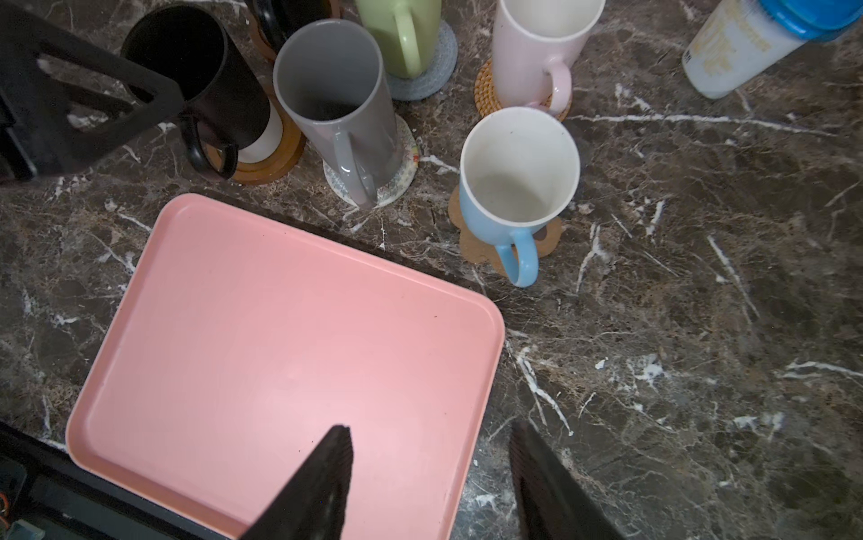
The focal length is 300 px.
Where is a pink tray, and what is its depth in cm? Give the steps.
Position in the image: (280, 327)
Edges: (109, 328), (471, 456)
Size in pixels = √((471 - 109)² + (456 - 328)²) = 384 px
Physical size ≈ 38.4 cm
Depth = focal length · physical size / size in pixels = 300 · 38.4 / 384 = 30.0 cm
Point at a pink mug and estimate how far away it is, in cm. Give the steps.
Position in the image: (531, 70)
Edges: (492, 43), (577, 57)
Size in pixels = √((577 - 492)² + (57 - 43)²) = 86 px
Physical size ≈ 7.2 cm
Depth = focal length · physical size / size in pixels = 300 · 7.2 / 86 = 25.1 cm
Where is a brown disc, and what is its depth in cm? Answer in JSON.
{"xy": [280, 161], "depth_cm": 33.0}
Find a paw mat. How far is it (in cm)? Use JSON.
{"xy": [471, 250], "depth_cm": 31.1}
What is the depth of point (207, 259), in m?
0.324
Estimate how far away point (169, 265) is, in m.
0.325
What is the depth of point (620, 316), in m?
0.300
